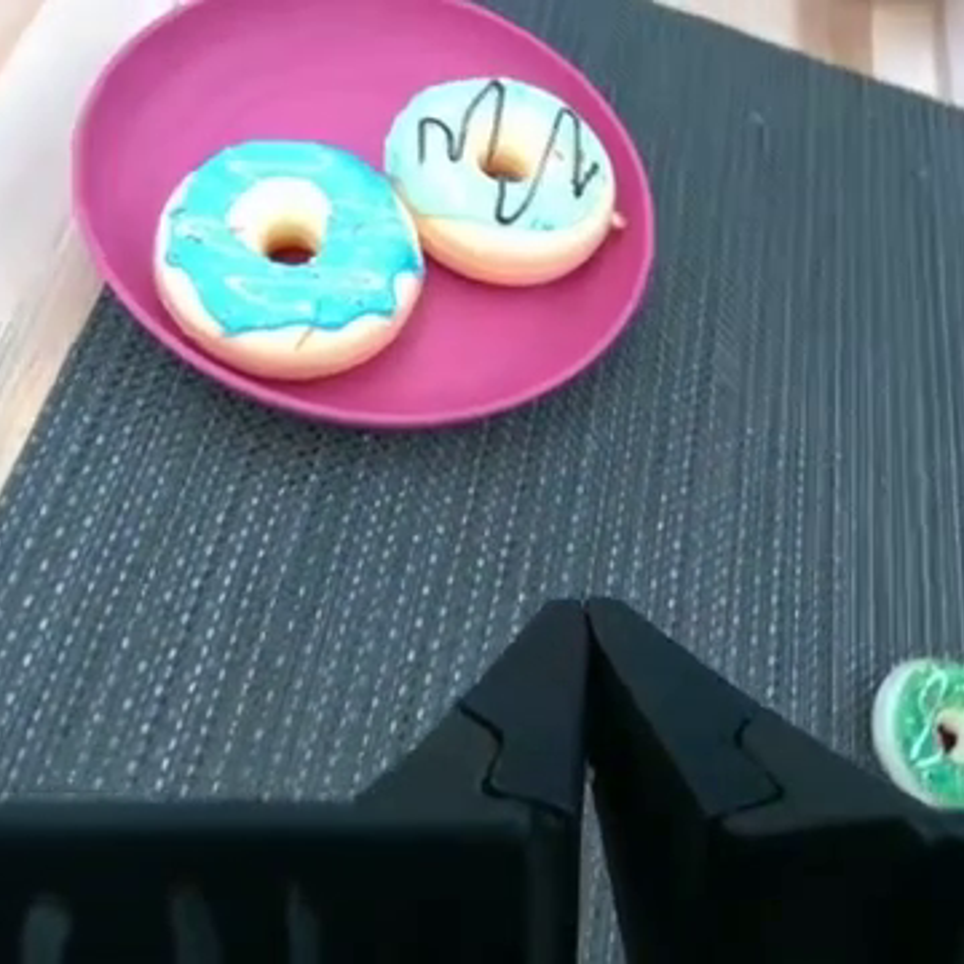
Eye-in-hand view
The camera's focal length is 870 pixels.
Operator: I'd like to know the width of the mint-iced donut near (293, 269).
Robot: 80 mm.
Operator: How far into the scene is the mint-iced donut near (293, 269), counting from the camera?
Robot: 264 mm.
